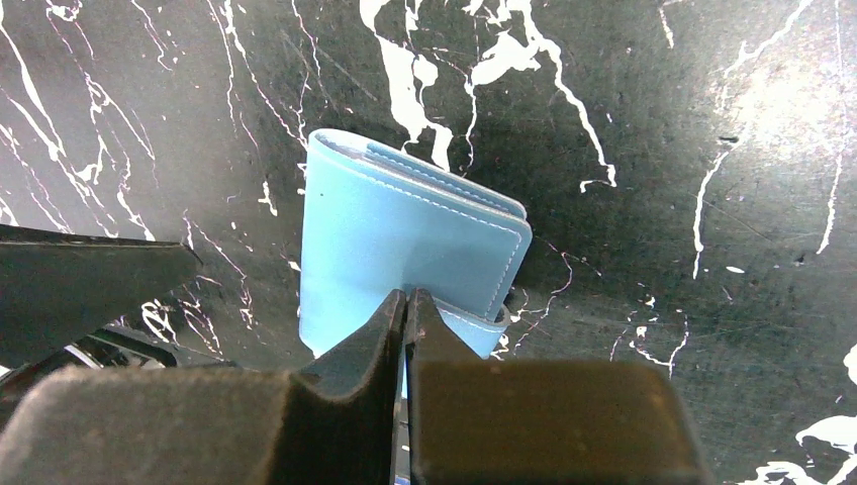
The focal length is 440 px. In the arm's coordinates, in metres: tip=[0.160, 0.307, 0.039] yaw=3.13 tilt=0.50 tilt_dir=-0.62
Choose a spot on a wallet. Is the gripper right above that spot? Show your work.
Wallet: at (408, 229)
Going straight down, the gripper lands at: (434, 259)
Error right in the picture ≈ 0.000 m
Error up in the picture ≈ 0.025 m
Picture right, in the arm's axes = (cos(yaw), sin(yaw)) = (cos(3.13), sin(3.13)) = (-1.000, 0.012)
Picture up, in the arm's axes = (-sin(yaw), cos(yaw)) = (-0.012, -1.000)
Move = error right · picture right + error up · picture up = 0.000 · (-1.000, 0.012) + 0.025 · (-0.012, -1.000) = (0.000, -0.025) m
New position = tip + move = (0.160, 0.307) + (0.000, -0.025) = (0.160, 0.282) m
Distance to move = √(0.000² + (-0.025)²) = 0.025 m
Lined up (within 0.02 m)? 0.025 ≥ 0.02, so no
